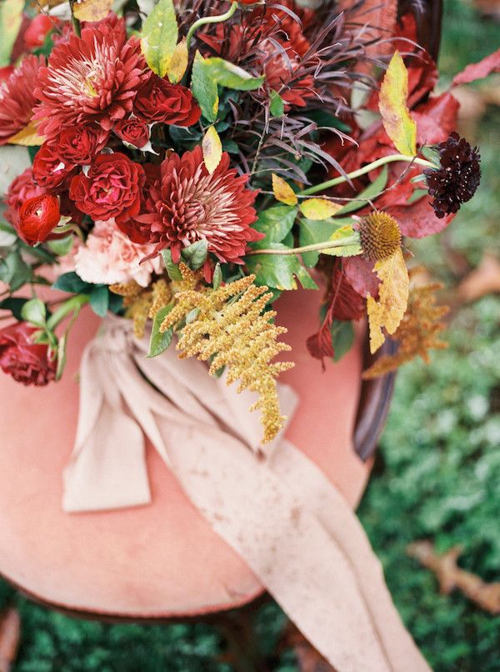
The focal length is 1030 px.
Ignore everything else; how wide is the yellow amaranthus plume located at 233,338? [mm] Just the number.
79
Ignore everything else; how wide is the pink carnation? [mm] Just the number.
69
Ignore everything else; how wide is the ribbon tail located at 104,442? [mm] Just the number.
64
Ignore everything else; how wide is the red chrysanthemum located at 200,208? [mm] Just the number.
90
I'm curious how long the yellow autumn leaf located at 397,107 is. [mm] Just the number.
77
